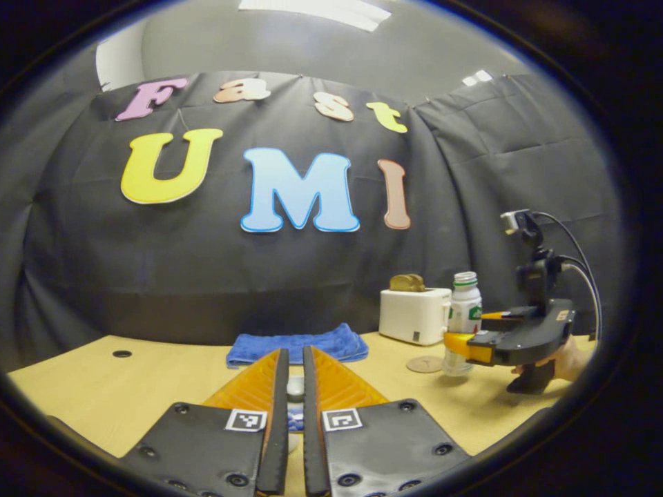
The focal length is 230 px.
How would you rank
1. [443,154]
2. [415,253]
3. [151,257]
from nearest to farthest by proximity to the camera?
[151,257] < [415,253] < [443,154]

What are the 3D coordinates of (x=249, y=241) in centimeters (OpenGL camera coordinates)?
(-23.5, 2.3, -60.5)

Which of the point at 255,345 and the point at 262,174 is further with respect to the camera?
the point at 262,174

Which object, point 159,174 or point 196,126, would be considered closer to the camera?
point 159,174

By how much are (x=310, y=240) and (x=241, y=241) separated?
0.21 metres

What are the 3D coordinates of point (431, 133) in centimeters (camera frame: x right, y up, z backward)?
(61.4, 73.9, -101.7)

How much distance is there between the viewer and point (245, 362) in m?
0.44

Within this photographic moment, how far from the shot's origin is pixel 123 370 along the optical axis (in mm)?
249

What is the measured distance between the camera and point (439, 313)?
21.19 inches

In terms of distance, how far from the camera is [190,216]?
0.55 metres

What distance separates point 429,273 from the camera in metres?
0.87

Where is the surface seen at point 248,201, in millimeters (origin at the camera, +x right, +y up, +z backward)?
(-246, 167, -622)

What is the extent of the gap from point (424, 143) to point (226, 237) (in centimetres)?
108.8

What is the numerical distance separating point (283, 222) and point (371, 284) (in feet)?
1.22

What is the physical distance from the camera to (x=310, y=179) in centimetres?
70.6

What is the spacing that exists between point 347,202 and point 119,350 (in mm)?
915

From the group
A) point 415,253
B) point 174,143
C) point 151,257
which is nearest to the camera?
point 151,257

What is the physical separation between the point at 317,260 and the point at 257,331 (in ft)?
1.00

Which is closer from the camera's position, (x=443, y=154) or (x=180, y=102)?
(x=180, y=102)

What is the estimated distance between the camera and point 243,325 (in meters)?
0.57

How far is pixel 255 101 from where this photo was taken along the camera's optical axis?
2.343 feet

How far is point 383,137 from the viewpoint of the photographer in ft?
2.98

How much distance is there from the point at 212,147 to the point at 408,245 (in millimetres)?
830
